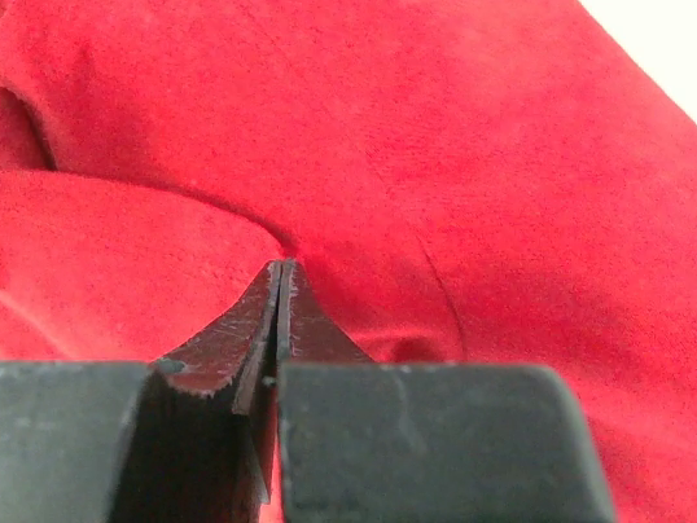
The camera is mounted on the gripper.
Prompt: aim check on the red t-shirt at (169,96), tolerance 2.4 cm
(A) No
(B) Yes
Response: A

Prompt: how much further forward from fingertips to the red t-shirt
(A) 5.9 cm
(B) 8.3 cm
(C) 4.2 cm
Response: A

